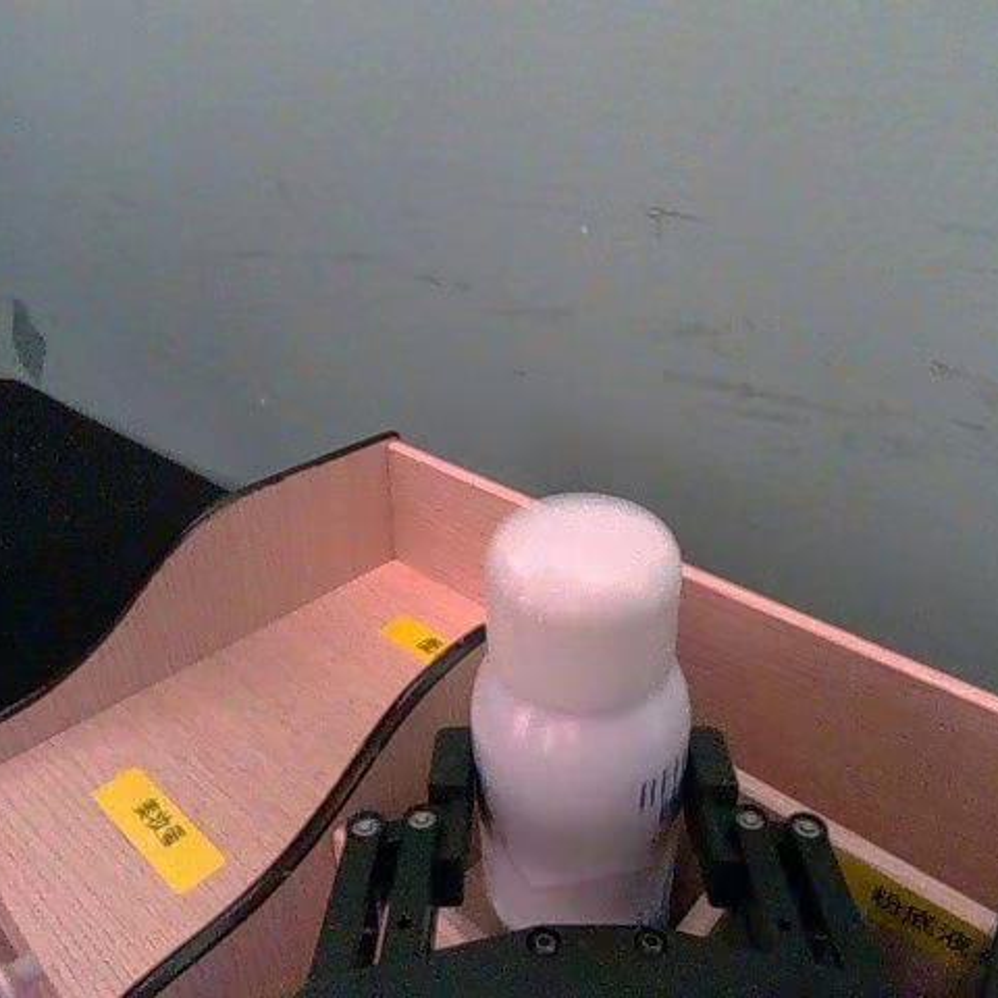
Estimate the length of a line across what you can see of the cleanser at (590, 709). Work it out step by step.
Actual size ≈ 3.9 cm
Opposite edges: (470, 712), (688, 708)
Size in the image = √((688 − 470)² + (712 − 708)²) = 218 px
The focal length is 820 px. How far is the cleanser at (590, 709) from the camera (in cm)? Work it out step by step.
Depth = focal length × actual size / size in the image = 820 × 3.9 / 218 = 14.7 cm
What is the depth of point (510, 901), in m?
0.16
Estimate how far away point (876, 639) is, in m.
0.31
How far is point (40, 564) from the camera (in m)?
0.48
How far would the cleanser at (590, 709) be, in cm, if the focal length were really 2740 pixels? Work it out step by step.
Depth = focal length × actual size / size in the image = 2740 × 3.9 / 218 = 49.0 cm
